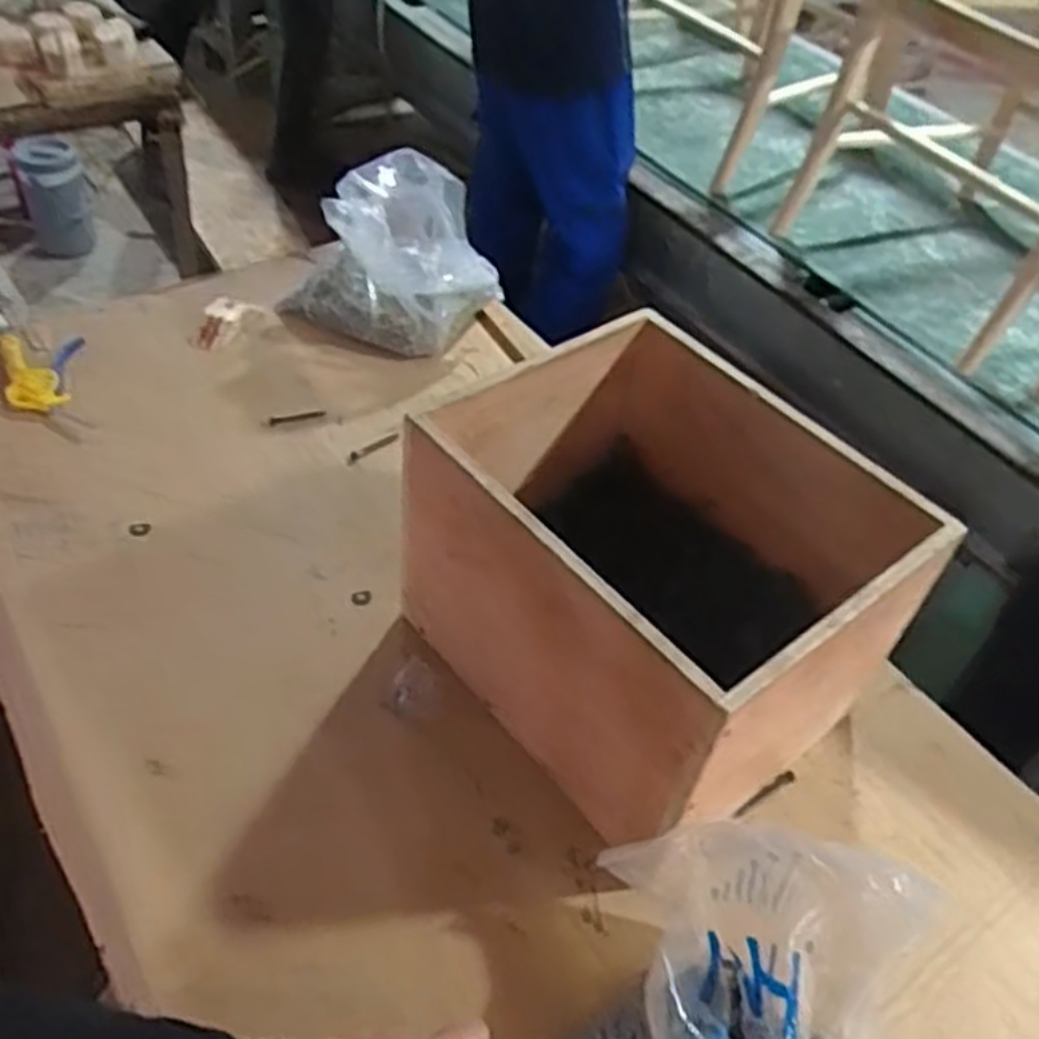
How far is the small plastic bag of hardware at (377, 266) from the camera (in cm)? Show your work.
Edge pixels: (439, 163), (359, 343)
Real size ≈ 24.4 cm
Apparent size = √((439 − 359)² + (343 − 163)²) = 197 px
Focal length ≈ 950 px
Depth = focal length × real size / apparent size = 950 × 24.4 / 197 = 117.7 cm
